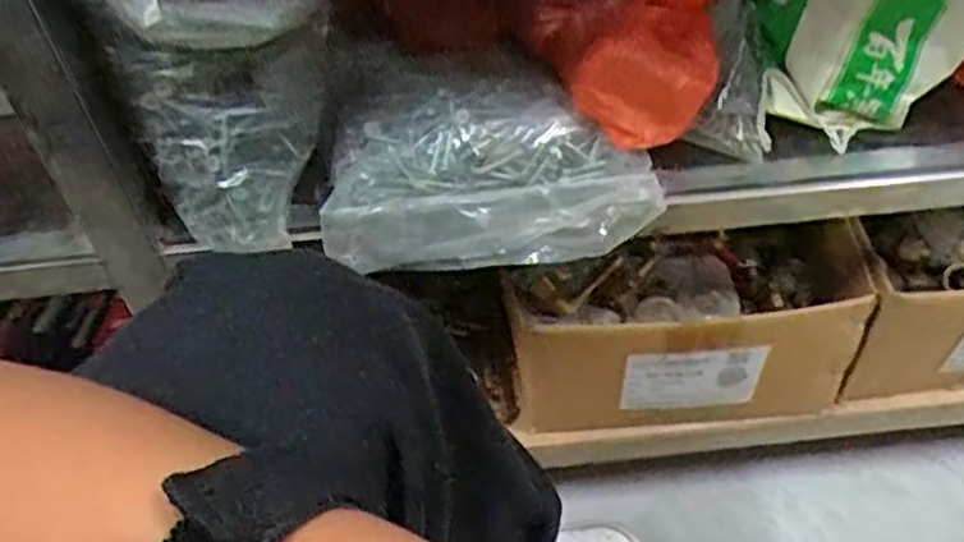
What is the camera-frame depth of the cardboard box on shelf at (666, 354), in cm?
57.3
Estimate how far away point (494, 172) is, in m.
0.392
